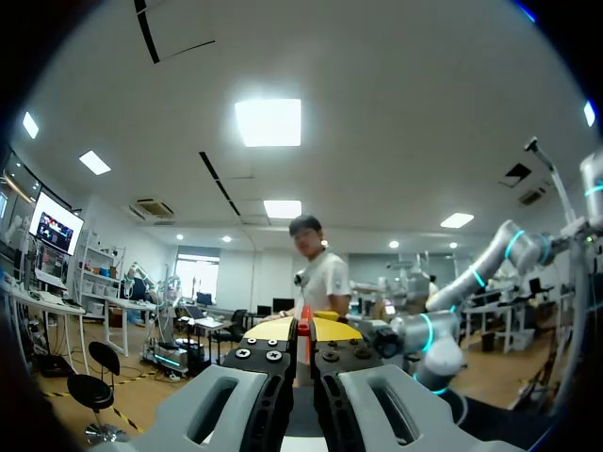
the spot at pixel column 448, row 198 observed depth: 284 cm
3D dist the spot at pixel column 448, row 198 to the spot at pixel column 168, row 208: 518 cm
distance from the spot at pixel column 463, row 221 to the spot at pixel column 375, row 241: 235 cm
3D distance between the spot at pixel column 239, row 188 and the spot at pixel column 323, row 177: 122 cm
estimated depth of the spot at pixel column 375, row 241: 469 cm
